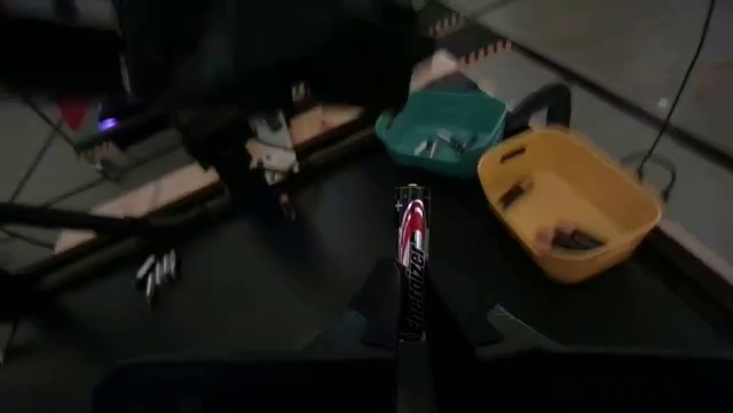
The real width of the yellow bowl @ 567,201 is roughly 16.2 cm.
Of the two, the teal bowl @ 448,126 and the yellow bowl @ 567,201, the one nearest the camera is the yellow bowl.
